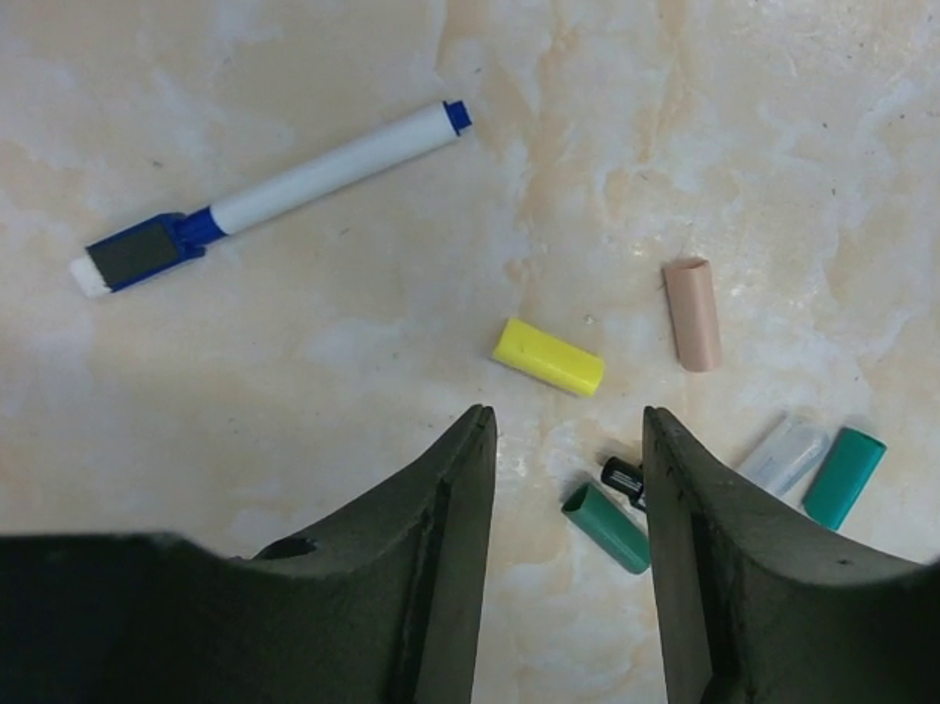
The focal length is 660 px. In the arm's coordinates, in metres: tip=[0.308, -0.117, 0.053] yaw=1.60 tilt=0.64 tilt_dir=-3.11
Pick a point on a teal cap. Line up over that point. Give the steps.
Teal cap: pixel (844, 477)
Spot straight below the gripper: (569, 379)
Gap right in the image: about 0.083 m
Gap up in the image: about -0.033 m
Image right, in the arm's axes = (cos(yaw), sin(yaw)) = (cos(1.60), sin(1.60)) = (-0.029, 1.000)
Image up, in the arm's axes = (-sin(yaw), cos(yaw)) = (-1.000, -0.029)
Move = gap right * image right + gap up * image up = 0.083 * (-0.029, 1.000) + (-0.033) * (-1.000, -0.029) = (0.031, 0.084) m
New position = tip + move = (0.308, -0.117) + (0.031, 0.084) = (0.339, -0.033) m
Distance to move = sqrt(0.031^2 + 0.084^2) = 0.090 m
Lined up before moving (within 0.02 m)? 0.090 >= 0.02, so no
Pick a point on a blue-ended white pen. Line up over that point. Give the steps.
Blue-ended white pen: pixel (269, 197)
Spot straight below the gripper: (569, 379)
Gap right in the image: about -0.078 m
Gap up in the image: about 0.050 m
Image right, in the arm's axes = (cos(yaw), sin(yaw)) = (cos(1.60), sin(1.60)) = (-0.029, 1.000)
Image up, in the arm's axes = (-sin(yaw), cos(yaw)) = (-1.000, -0.029)
Move = gap right * image right + gap up * image up = -0.078 * (-0.029, 1.000) + 0.050 * (-1.000, -0.029) = (-0.048, -0.079) m
New position = tip + move = (0.308, -0.117) + (-0.048, -0.079) = (0.260, -0.196) m
Distance to move = sqrt((-0.048)^2 + (-0.079)^2) = 0.092 m
Lined up before moving (within 0.02 m)? 0.092 >= 0.02, so no
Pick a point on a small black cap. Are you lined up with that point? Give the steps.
Small black cap: pixel (622, 477)
Spot straight below the gripper: (569, 379)
Gap right in the image: about 0.015 m
Gap up in the image: about -0.030 m
Image right, in the arm's axes = (cos(yaw), sin(yaw)) = (cos(1.60), sin(1.60)) = (-0.029, 1.000)
Image up, in the arm's axes = (-sin(yaw), cos(yaw)) = (-1.000, -0.029)
Move = gap right * image right + gap up * image up = 0.015 * (-0.029, 1.000) + (-0.030) * (-1.000, -0.029) = (0.030, 0.016) m
New position = tip + move = (0.308, -0.117) + (0.030, 0.016) = (0.338, -0.101) m
Distance to move = sqrt(0.030^2 + 0.016^2) = 0.034 m
Lined up (within 0.02 m)? 0.034 >= 0.02, so no
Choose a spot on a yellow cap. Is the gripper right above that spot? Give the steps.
Yellow cap: pixel (549, 358)
Spot straight below the gripper: (569, 379)
Gap right in the image: about -0.006 m
Gap up in the image: about 0.006 m
Image right, in the arm's axes = (cos(yaw), sin(yaw)) = (cos(1.60), sin(1.60)) = (-0.029, 1.000)
Image up, in the arm's axes = (-sin(yaw), cos(yaw)) = (-1.000, -0.029)
Move = gap right * image right + gap up * image up = -0.006 * (-0.029, 1.000) + 0.006 * (-1.000, -0.029) = (-0.006, -0.006) m
New position = tip + move = (0.308, -0.117) + (-0.006, -0.006) = (0.302, -0.123) m
Distance to move = sqrt((-0.006)^2 + (-0.006)^2) = 0.008 m
Lined up (within 0.02 m)? 0.008 < 0.02, so yes
